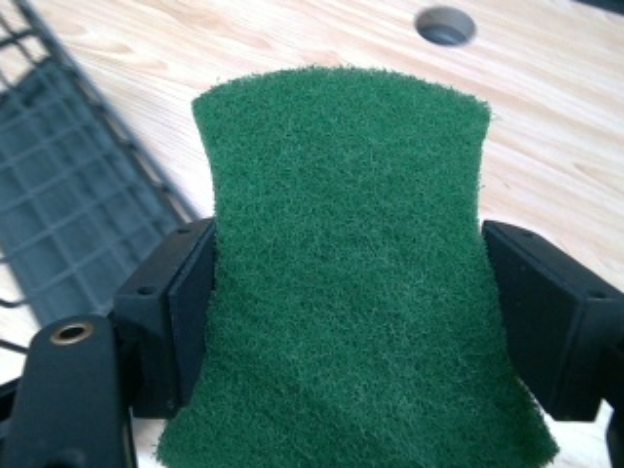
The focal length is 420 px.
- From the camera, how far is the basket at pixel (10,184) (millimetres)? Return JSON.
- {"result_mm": 266}
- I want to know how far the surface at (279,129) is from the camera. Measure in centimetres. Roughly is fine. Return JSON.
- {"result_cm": 9}
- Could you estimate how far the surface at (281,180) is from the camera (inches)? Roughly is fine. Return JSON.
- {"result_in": 3}
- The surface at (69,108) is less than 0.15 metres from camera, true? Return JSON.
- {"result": false}
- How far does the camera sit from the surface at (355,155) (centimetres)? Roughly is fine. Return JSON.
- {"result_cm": 9}
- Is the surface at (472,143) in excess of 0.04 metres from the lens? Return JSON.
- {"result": true}
